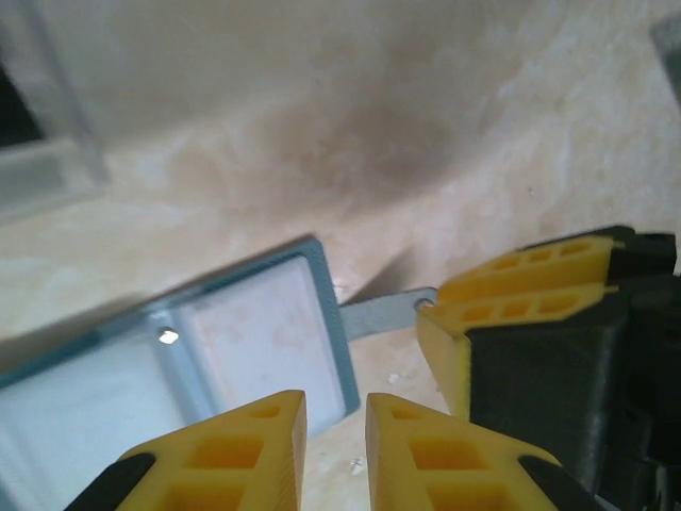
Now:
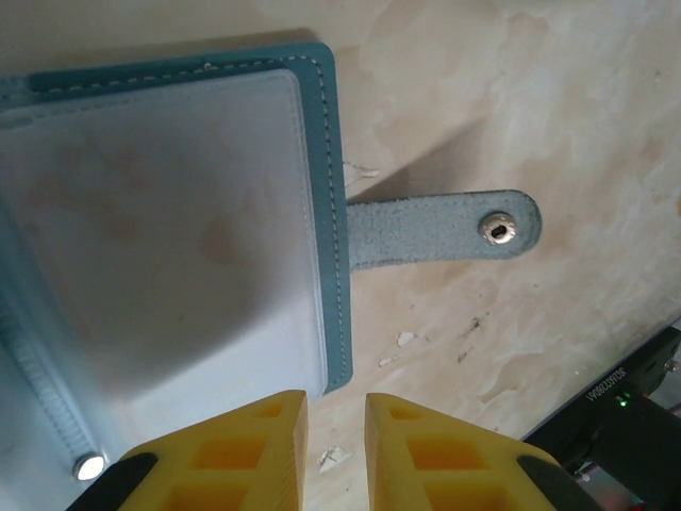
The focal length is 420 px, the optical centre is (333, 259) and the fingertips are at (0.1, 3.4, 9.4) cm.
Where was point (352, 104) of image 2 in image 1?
[335, 258]
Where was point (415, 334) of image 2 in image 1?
[399, 375]
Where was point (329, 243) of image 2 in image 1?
[333, 328]
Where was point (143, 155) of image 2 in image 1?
[246, 307]
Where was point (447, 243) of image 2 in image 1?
[400, 318]
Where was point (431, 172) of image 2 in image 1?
[387, 280]
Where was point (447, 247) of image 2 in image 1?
[400, 321]
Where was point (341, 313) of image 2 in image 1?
[346, 366]
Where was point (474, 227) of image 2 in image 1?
[412, 308]
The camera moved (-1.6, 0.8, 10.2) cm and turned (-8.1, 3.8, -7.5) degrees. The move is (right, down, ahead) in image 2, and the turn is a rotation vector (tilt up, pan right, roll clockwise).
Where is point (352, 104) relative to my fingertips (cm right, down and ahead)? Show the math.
Same point in image 1: (335, 258)
Lens distortion: small
Corrected for the turn = (335, 258) rotated by (8.1, -3.8, 7.5) degrees = (311, 197)
Shift in y = 197 - 104 = 93 px
Pixels from centre = 197 - 259 = -62 px
Depth = (focal length · move down - pixels from centre · move ahead) / shift = (420 · 0.8 - (-62) · 10.2) / 93 = (336 - (-632.4)) / 93 = 968.4 / 93 = 10.4 cm
Right of the camera = (x - centre x) · depth / focal length = (352 - 333) · 10.4 / 420 = 0.5 cm
Down from the camera = (y - centre y) · depth / focal length = (104 - 259) · 10.4 / 420 = -3.8 cm
Offset = (right, down, depth) - fingertips = (0.5, -3.8, 10.4) - (0.1, 3.4, 9.4) = (0.4, -7.2, 1.0) cm
Is that point where the fingertips would close? no
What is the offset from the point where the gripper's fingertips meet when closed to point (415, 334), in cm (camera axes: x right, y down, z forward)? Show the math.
Same point in image 1: (399, 375)
Lens distortion: small
Corrected for the turn = (399, 375) rotated by (8.1, -3.8, 7.5) degrees = (358, 318)
Shift in x = 358 - 415 = -57 px
Pixels from centre = 358 - 333 = 25 px
Depth = (focal length · move right - pixels from centre · move ahead) / shift = (420 · (-1.6) - 25 · 10.2) / (-57) = (-672 - 255) / (-57) = -927 / (-57) = 16.3 cm
Right of the camera = (x - centre x) · depth / focal length = (415 - 333) · 16.3 / 420 = 3.2 cm
Down from the camera = (y - centre y) · depth / focal length = (334 - 259) · 16.3 / 420 = 2.9 cm
Offset = (right, down, depth) - fingertips = (3.2, 2.9, 16.3) - (0.1, 3.4, 9.4) = (3.1, -0.5, 6.9) cm
Is that point where the fingertips would close? no
